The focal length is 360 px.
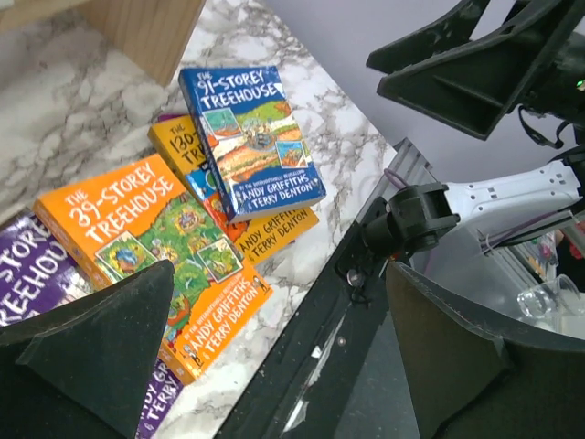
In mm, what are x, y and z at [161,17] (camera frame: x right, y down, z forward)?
(-158, -242, 416)

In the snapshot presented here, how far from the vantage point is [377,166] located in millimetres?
701

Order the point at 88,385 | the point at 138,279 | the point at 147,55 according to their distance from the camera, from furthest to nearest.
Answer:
the point at 147,55 > the point at 138,279 > the point at 88,385

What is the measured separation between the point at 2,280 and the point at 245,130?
0.929ft

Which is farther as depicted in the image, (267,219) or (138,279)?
(267,219)

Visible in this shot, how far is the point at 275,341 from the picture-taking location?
0.439 m

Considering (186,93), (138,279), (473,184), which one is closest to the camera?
(138,279)

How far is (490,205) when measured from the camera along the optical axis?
48.6 centimetres

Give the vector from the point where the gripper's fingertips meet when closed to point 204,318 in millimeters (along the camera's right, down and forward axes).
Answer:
(-76, 67, 176)

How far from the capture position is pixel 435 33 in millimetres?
306

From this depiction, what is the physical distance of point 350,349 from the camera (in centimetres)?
48.9

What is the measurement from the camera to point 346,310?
0.514 meters

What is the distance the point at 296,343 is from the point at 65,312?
15.21 inches

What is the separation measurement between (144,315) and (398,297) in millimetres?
89

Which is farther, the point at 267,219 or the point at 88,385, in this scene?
the point at 267,219

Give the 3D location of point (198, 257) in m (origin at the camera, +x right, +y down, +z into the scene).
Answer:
(-0.096, 0.033, 0.356)

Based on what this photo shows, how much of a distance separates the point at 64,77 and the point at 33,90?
0.039 m

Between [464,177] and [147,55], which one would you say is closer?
[147,55]

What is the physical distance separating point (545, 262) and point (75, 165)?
1.123 m

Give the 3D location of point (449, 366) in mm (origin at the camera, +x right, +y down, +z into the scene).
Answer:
(38, 35, 89)

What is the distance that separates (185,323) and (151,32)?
35.4 centimetres

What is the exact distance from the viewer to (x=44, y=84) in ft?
1.306

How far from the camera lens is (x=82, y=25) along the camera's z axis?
0.455 meters

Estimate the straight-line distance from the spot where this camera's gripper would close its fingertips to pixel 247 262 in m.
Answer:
0.246

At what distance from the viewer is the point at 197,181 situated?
1.335 ft

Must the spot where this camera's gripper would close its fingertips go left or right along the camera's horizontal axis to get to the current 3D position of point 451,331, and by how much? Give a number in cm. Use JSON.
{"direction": "right", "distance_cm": 4.5}

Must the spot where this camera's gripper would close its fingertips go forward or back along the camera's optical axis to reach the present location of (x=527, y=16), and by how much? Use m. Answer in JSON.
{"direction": "forward", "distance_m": 0.057}
